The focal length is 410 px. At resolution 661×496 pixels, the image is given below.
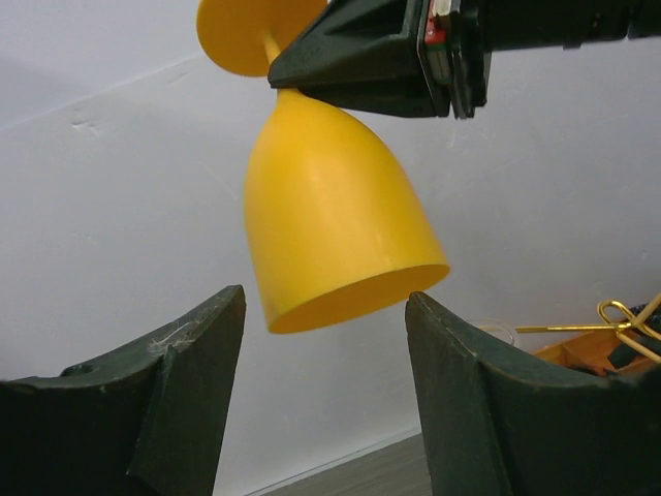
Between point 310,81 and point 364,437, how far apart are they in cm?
56.2

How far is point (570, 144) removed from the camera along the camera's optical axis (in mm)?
527

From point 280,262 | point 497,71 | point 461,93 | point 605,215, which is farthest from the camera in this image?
point 605,215

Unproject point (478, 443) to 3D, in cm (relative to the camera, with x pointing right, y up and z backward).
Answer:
(2.9, -3.8, -7.8)

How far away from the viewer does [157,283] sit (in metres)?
0.52

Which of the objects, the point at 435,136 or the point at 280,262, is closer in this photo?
the point at 280,262

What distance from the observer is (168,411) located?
0.262ft

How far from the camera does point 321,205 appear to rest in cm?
15.1

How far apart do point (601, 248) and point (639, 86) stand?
8.52 inches

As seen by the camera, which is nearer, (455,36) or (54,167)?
(455,36)

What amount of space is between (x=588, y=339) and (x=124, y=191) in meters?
0.67

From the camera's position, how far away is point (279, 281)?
151mm

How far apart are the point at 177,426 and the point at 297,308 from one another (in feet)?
0.23

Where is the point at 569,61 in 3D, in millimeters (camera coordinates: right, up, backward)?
(298, 235, -499)

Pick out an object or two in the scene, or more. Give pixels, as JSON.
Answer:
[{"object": "rack", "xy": [620, 313]}, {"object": "bowl", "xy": [505, 332]}]

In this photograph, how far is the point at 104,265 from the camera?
509mm

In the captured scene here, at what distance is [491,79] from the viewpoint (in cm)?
49.6

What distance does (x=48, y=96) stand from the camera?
0.46 metres
